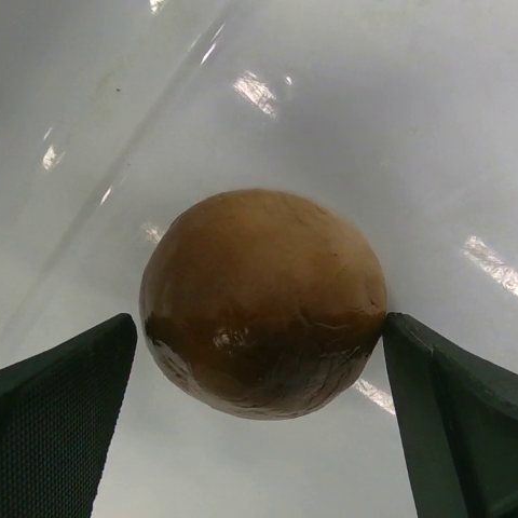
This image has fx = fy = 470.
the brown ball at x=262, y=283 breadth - 69 millimetres
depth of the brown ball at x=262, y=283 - 119 millimetres
